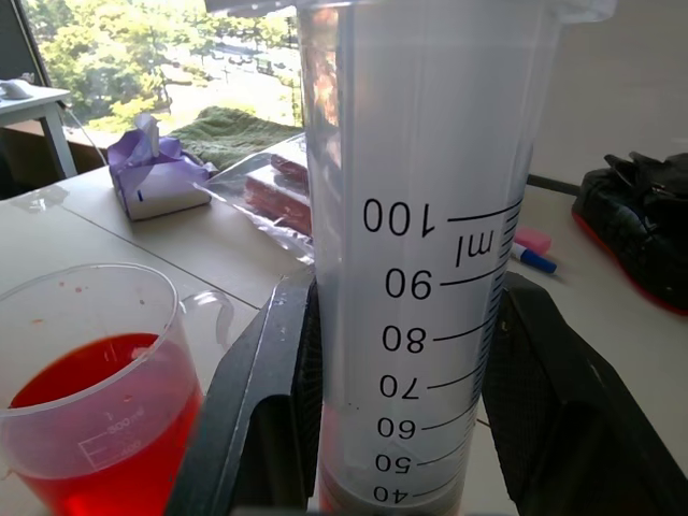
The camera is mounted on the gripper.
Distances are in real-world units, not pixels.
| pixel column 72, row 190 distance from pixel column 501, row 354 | 63.4cm. |
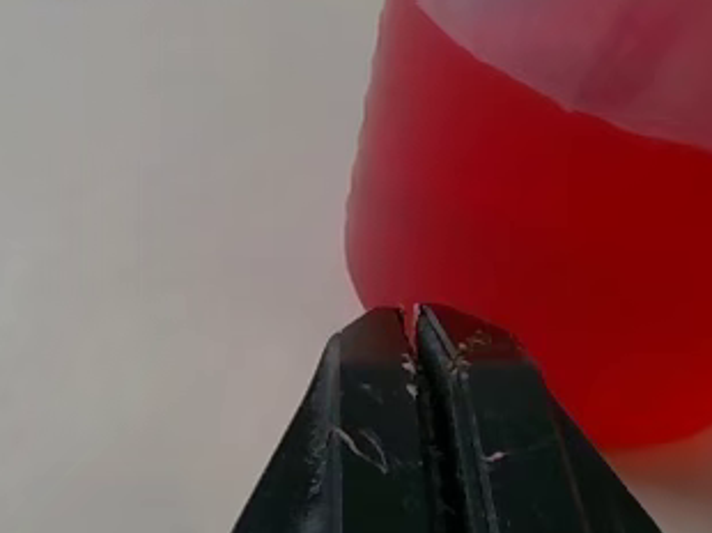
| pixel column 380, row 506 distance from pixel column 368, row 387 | 1.3cm. |
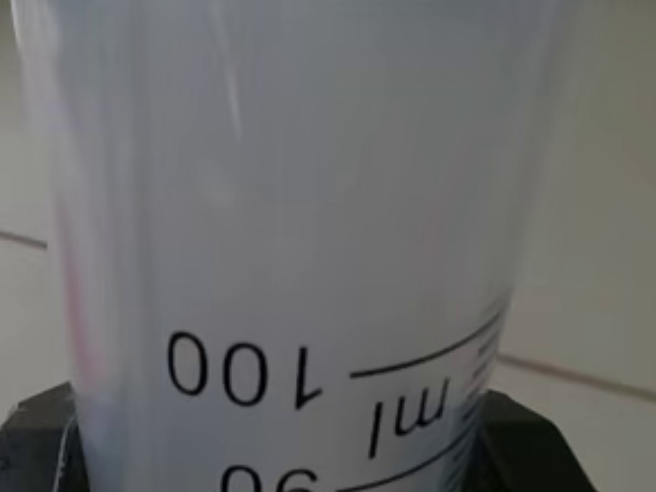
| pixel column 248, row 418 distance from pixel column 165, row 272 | 1.2cm. |
